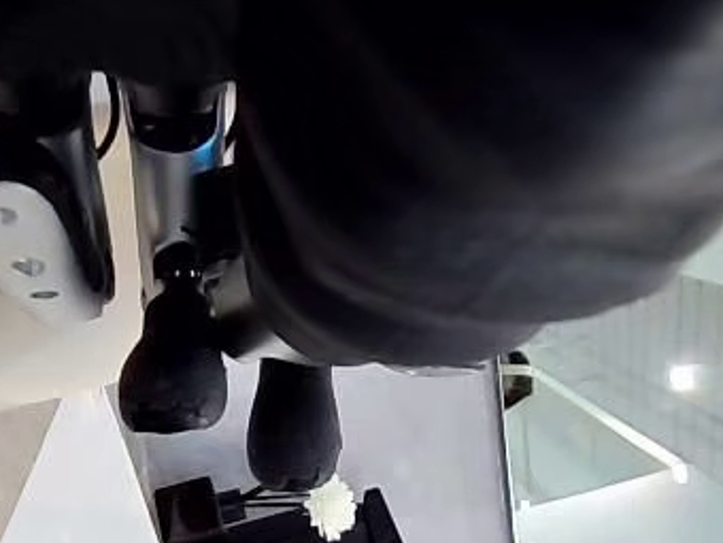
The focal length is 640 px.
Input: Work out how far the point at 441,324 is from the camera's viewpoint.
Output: About 7.0 cm.
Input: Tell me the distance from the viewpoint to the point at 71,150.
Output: About 9.2 cm.
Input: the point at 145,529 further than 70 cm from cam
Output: No.
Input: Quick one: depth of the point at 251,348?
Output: About 9.8 cm.
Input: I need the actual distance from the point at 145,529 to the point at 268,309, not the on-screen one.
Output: About 32.9 cm.
